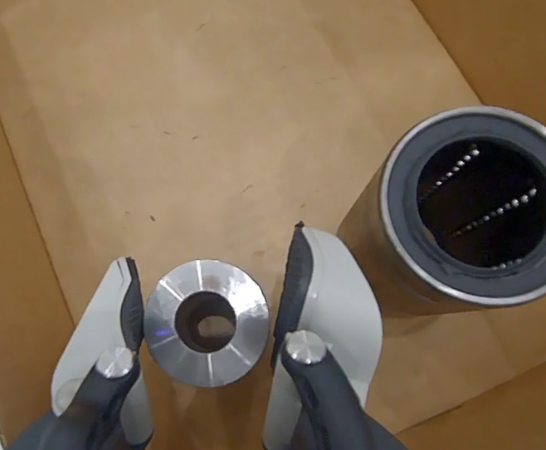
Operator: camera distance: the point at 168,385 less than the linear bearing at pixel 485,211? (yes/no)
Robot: No
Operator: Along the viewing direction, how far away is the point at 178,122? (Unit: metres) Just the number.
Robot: 0.185
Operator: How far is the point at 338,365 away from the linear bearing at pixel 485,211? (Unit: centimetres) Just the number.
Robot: 7.2
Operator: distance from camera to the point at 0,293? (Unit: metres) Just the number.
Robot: 0.120
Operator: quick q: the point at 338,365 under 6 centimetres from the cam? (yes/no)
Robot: No
